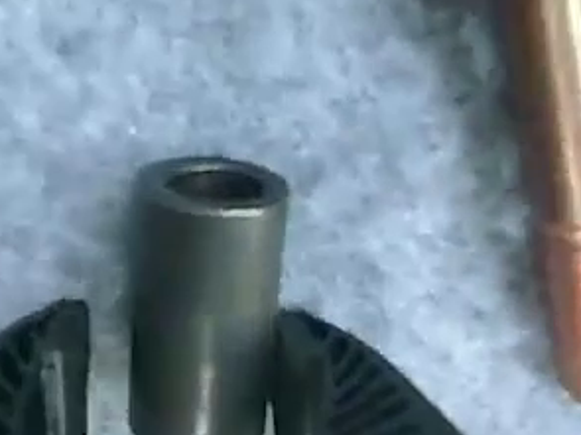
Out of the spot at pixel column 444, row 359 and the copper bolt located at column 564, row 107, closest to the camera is the copper bolt located at column 564, row 107.
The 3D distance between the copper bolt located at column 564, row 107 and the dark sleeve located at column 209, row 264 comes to 4.1 centimeters.
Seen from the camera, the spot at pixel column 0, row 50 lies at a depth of 9.4 centimeters.
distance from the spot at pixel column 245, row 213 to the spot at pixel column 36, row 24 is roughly 3.1 centimeters
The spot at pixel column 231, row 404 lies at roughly 10.4 centimeters from the camera.
